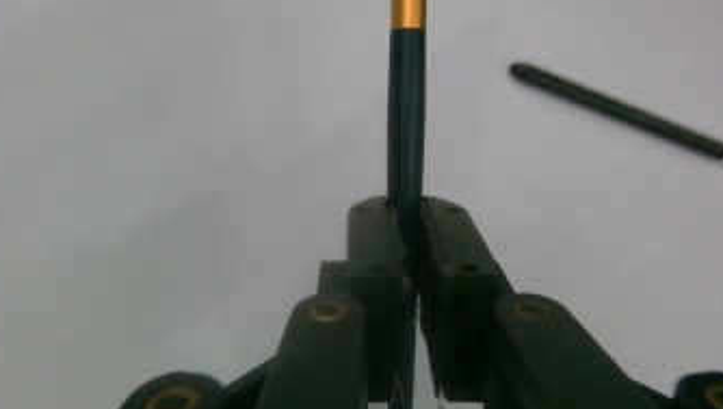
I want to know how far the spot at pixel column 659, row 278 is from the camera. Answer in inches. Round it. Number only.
7
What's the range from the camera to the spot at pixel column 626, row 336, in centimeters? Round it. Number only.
17
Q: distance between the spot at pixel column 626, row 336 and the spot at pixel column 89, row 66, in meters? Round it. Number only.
0.22
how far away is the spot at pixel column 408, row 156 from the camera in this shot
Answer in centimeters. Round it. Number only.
9
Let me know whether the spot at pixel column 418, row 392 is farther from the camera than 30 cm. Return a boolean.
false
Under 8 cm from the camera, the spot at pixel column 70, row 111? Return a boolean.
false
